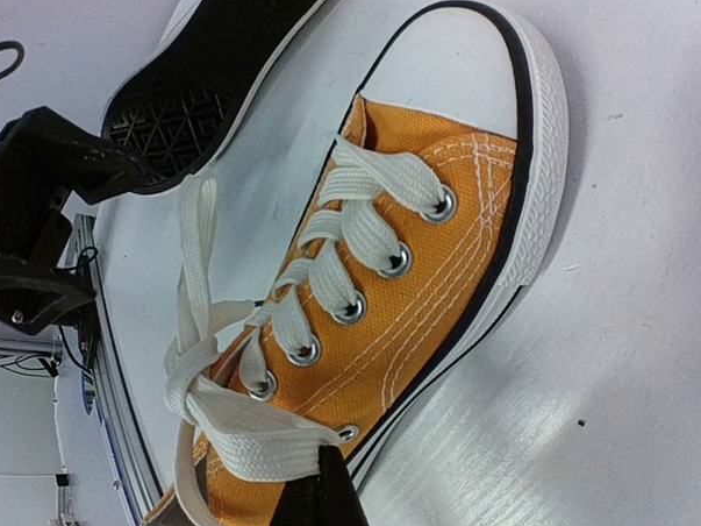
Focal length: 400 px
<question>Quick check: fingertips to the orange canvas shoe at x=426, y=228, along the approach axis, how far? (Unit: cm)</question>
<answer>2.5</answer>
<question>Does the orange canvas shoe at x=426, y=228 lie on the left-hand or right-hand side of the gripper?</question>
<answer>right</answer>
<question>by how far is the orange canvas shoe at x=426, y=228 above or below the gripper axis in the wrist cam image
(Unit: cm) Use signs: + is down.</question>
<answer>-5.2</answer>
